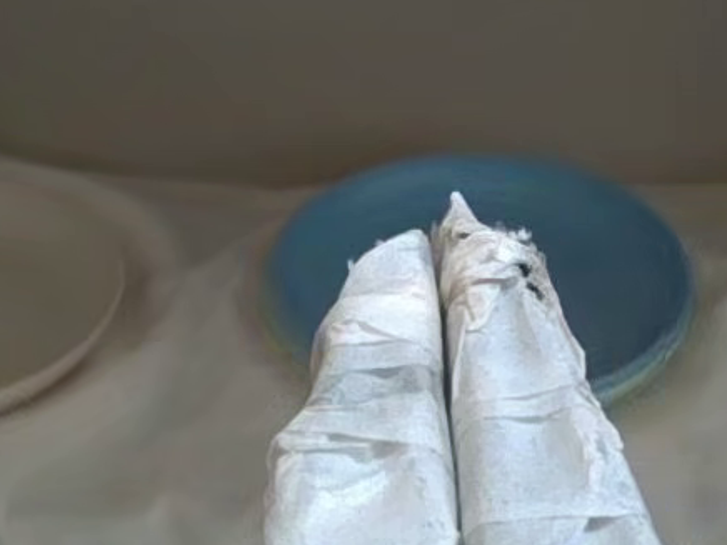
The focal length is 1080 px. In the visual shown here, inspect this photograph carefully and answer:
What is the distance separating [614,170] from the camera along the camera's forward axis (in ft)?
2.291

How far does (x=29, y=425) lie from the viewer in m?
0.449

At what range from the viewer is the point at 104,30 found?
0.656 meters

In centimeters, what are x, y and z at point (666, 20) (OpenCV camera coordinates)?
(18.2, -15.0, 65.0)

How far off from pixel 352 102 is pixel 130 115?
0.461 feet

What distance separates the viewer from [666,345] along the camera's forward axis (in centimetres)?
44.7

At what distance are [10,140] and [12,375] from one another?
0.258 metres

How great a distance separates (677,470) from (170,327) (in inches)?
9.28

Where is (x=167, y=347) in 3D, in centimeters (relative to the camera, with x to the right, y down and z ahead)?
(-9.0, 3.5, 49.3)

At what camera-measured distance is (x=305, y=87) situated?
0.673 metres

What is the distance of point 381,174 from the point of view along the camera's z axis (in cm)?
57.3

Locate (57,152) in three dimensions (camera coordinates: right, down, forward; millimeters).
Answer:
(-197, -77, 694)

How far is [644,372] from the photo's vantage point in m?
0.442

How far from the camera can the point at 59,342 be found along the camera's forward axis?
1.638 feet

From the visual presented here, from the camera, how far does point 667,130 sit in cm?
68.5

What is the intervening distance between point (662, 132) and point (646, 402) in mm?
289
